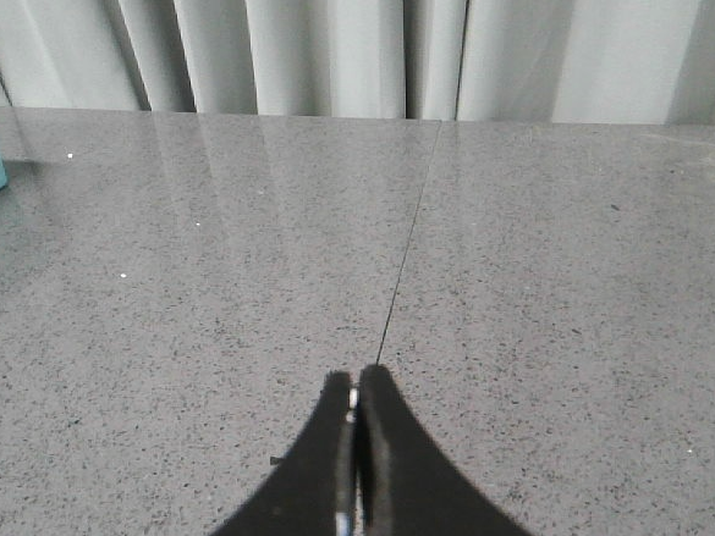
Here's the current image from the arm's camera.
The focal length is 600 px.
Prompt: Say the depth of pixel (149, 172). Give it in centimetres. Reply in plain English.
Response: Looks like 63.0 cm.

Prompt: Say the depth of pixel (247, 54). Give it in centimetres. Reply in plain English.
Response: Looks like 76.7 cm.

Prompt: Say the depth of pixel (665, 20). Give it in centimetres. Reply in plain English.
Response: Looks like 60.1 cm.

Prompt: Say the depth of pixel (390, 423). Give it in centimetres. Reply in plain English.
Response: Looks like 9.1 cm.

